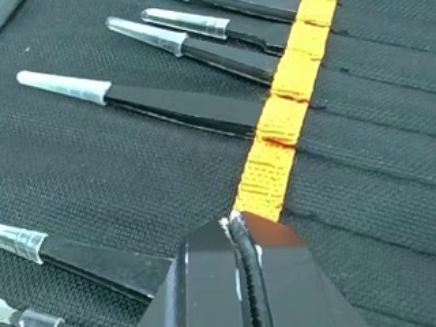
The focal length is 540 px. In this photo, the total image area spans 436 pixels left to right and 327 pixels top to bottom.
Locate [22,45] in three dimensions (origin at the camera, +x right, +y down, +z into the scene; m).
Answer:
(-0.059, -0.035, 0.158)

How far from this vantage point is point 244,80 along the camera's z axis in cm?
14.8

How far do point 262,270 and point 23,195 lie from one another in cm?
7.2

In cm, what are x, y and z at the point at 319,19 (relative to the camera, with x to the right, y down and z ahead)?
(2.9, -4.2, 16.0)

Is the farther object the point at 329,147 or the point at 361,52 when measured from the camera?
the point at 361,52

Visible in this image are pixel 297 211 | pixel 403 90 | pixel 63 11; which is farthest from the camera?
pixel 63 11

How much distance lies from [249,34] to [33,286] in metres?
0.09

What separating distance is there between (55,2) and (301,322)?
14.2cm

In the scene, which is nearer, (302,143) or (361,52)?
(302,143)

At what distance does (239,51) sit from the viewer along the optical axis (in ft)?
0.50

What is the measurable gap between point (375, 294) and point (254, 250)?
38 mm

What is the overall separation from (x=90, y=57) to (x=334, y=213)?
8.3 centimetres

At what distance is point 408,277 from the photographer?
111mm

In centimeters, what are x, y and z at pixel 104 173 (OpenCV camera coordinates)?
(-2.7, 0.3, 12.7)

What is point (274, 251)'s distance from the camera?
3.19 inches

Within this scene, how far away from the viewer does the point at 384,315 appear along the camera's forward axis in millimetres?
105

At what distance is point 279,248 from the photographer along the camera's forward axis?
83 mm

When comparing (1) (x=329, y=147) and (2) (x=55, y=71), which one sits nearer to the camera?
(1) (x=329, y=147)

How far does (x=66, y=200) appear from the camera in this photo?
12.3 cm

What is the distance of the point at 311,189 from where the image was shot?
123 mm

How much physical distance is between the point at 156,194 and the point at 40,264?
1.20 inches

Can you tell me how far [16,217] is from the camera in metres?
0.12

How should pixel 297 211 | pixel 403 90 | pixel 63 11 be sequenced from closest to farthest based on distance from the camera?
1. pixel 297 211
2. pixel 403 90
3. pixel 63 11
